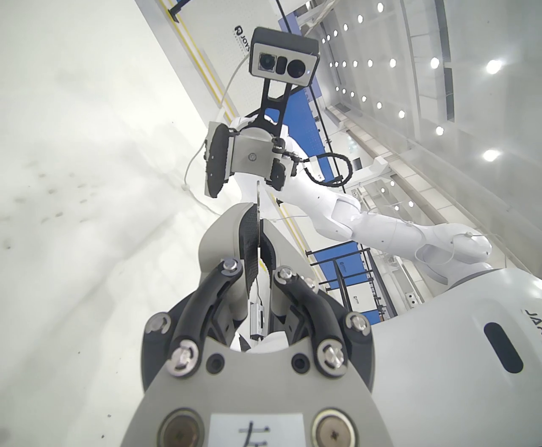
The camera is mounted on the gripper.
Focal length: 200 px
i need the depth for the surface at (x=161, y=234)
31.3 cm.

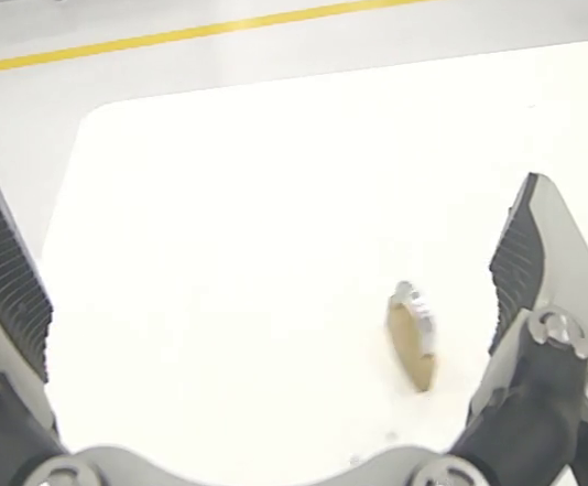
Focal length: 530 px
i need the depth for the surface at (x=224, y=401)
31.9 cm.

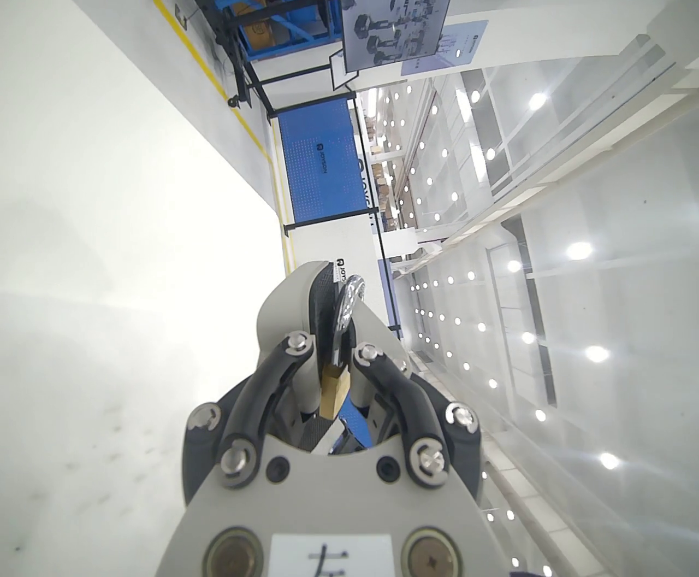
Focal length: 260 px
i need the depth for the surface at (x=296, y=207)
310.6 cm.

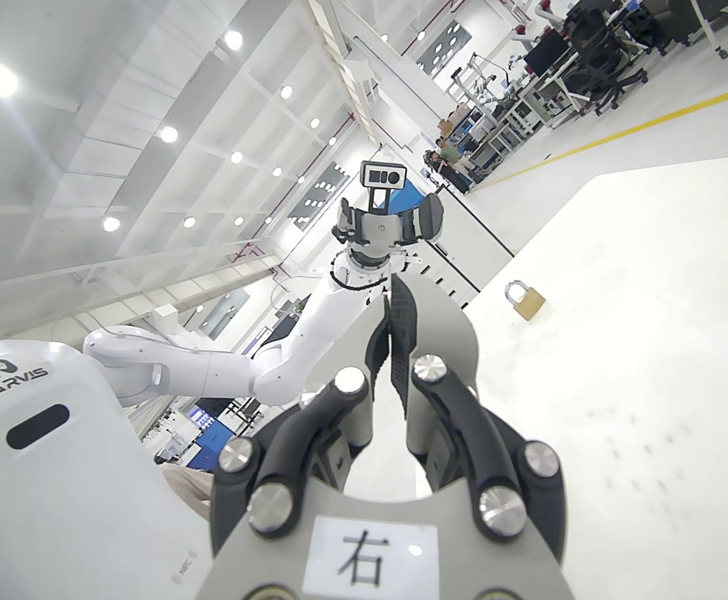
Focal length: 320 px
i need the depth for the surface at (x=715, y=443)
18.9 cm.

